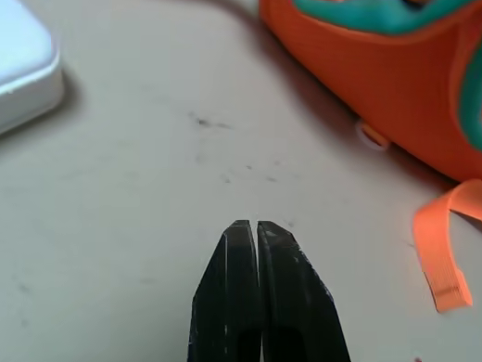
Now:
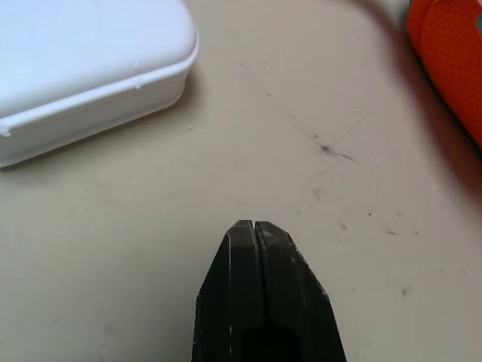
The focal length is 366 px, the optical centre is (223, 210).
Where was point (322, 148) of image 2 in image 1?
[199, 122]
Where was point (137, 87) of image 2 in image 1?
[10, 92]
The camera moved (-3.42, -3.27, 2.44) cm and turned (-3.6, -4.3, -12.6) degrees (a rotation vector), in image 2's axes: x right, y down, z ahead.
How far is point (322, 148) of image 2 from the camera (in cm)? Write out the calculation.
In image 1: (199, 122)
Lens distortion: small
Corrected for the turn = (199, 122) rotated by (3.6, 4.3, 12.6) degrees = (249, 97)
Disparity in x = 249 - 322 = -73 px
Pixels from centre = 249 - 223 = 26 px
Depth = (focal length · move right - pixels from centre · move ahead) / disparity = (366 · (-3.42) - 26 · 2.44) / (-73) = (-1251.72 - 63.44) / (-73) = -1315.16 / (-73) = 18.0 cm
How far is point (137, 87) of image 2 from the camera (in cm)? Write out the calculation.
In image 1: (10, 92)
Lens distortion: small
Corrected for the turn = (10, 92) rotated by (3.6, 4.3, 12.6) degrees = (73, 31)
Disparity in x = 73 - 137 = -64 px
Pixels from centre = 73 - 223 = -150 px
Depth = (focal length · move right - pixels from centre · move ahead) / disparity = (366 · (-3.42) - (-150) · 2.44) / (-64) = (-1251.72 - (-366)) / (-64) = -885.72 / (-64) = 13.8 cm
